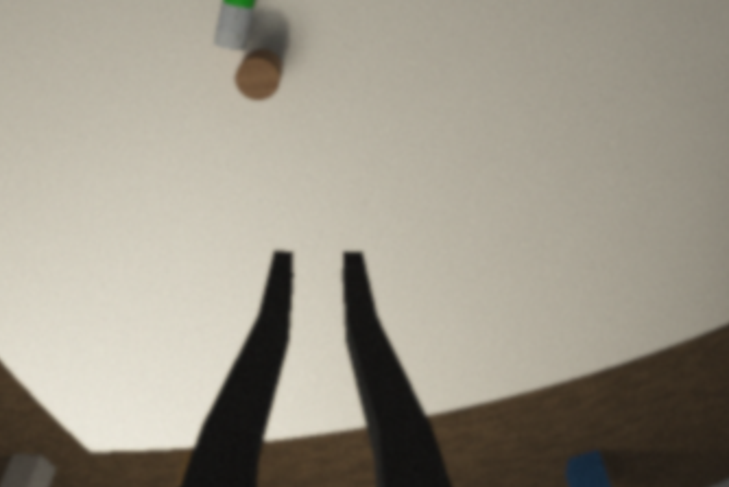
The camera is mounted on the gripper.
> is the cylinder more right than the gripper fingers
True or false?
false
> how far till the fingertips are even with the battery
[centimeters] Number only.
26.4
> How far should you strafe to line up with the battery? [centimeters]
left by 6.2
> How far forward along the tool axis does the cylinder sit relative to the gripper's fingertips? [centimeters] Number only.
26.0
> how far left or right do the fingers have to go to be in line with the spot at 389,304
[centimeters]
right by 7.9
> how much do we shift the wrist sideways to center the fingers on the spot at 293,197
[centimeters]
left by 2.3
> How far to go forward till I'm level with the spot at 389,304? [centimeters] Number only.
28.7
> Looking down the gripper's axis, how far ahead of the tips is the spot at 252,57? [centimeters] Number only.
26.2
